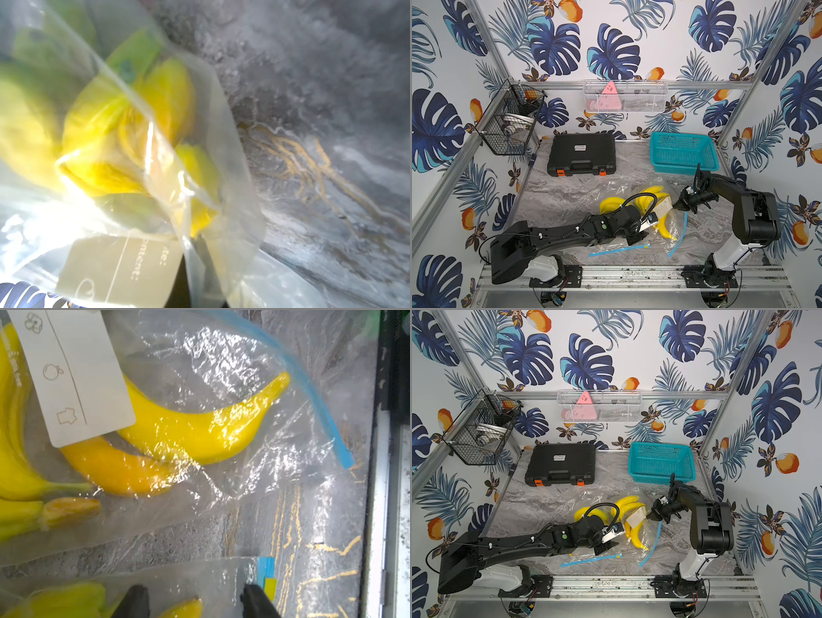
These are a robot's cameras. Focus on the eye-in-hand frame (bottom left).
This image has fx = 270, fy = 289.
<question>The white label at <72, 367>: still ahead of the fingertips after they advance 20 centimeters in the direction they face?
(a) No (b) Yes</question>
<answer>(a) No</answer>
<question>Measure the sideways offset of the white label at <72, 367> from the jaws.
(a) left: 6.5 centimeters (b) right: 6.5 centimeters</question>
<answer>(a) left: 6.5 centimeters</answer>
